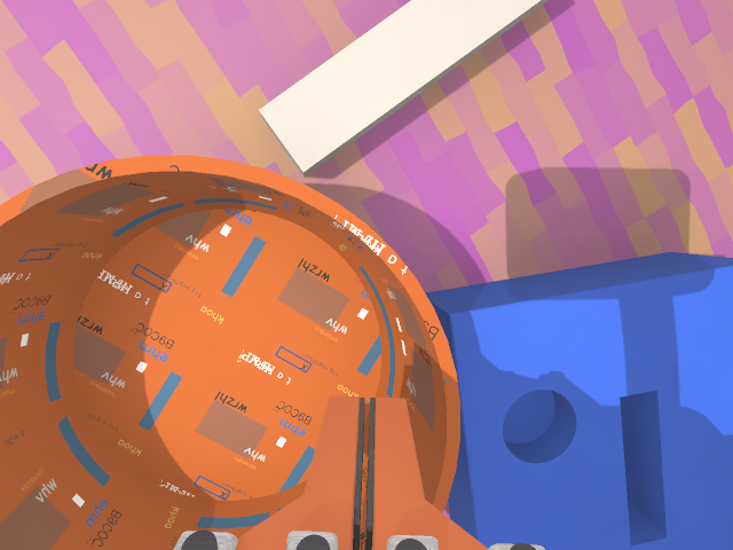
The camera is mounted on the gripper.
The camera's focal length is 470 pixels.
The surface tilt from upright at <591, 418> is 90°.
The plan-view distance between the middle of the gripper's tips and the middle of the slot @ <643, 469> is 10.9 cm.
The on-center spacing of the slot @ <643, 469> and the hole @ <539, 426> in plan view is 4.1 cm.
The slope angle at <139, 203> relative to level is 82°.
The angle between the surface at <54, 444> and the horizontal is 78°.
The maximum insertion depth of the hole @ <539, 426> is 1.4 cm.
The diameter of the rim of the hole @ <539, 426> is 2.5 cm.
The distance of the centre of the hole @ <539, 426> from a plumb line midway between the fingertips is 6.8 cm.
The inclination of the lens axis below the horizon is 80°.
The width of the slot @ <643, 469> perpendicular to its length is 1.3 cm.
